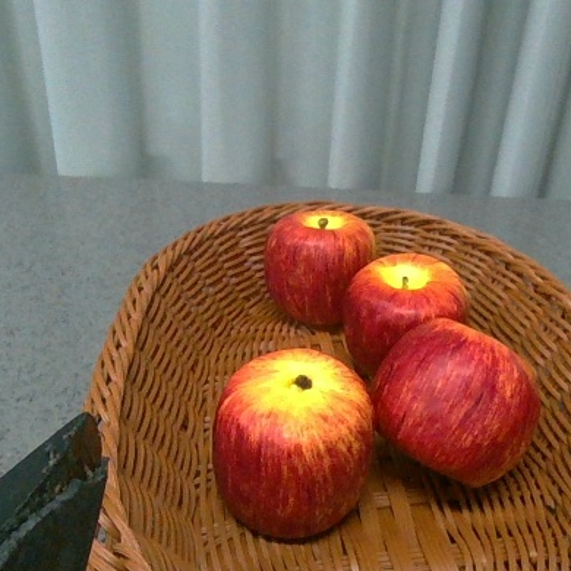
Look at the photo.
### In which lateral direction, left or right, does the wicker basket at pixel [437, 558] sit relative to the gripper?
right

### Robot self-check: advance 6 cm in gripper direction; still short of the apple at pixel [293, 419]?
Yes

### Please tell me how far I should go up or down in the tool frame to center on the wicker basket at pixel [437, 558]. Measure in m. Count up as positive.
-0.142

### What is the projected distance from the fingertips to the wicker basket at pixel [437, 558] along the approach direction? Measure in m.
0.072

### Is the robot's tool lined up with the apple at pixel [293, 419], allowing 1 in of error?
No

